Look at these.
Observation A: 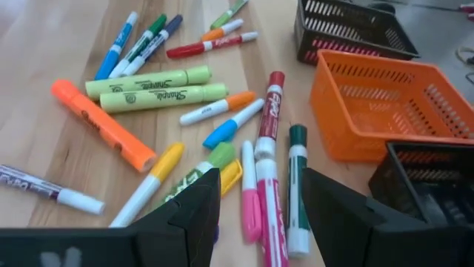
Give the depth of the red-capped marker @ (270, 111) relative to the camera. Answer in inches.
About 9 inches
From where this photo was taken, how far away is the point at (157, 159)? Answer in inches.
About 8 inches
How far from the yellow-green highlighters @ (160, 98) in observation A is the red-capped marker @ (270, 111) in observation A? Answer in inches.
About 4 inches
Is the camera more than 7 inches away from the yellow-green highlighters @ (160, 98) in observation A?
Yes
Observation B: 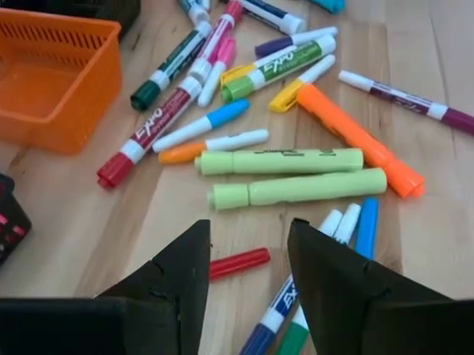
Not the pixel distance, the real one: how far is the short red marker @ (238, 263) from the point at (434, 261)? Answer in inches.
About 5 inches
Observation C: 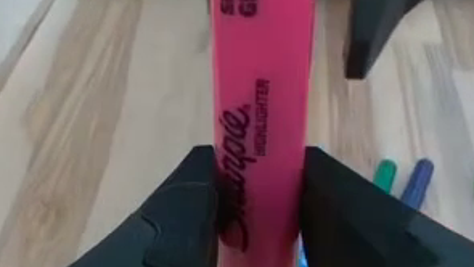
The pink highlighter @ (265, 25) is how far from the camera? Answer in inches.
About 3 inches
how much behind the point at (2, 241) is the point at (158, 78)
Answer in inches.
About 3 inches
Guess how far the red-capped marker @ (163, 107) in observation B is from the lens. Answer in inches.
About 10 inches
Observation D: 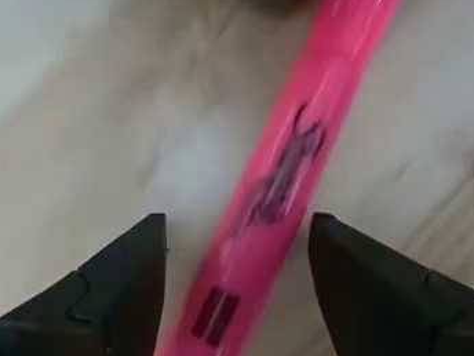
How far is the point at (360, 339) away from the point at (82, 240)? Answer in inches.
About 3 inches
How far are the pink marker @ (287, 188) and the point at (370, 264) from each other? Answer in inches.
About 1 inch
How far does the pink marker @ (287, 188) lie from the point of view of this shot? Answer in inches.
About 4 inches
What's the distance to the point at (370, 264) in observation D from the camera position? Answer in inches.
About 3 inches
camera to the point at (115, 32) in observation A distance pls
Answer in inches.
About 12 inches
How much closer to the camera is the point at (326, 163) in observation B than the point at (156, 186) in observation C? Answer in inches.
3 inches
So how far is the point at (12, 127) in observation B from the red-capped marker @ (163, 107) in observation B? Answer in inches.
About 4 inches
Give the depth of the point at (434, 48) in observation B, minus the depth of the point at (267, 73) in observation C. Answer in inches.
9 inches
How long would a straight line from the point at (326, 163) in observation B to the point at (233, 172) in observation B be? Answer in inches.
About 3 inches
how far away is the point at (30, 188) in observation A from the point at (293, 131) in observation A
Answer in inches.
About 8 inches
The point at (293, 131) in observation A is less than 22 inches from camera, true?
Yes
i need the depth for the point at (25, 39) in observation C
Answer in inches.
About 15 inches
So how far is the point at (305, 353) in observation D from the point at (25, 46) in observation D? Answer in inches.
About 4 inches
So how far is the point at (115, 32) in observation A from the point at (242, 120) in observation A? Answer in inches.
About 8 inches
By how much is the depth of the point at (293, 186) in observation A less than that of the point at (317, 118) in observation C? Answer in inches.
6 inches
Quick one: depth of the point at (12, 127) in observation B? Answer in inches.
About 9 inches
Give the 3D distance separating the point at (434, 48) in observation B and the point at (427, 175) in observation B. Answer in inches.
About 6 inches
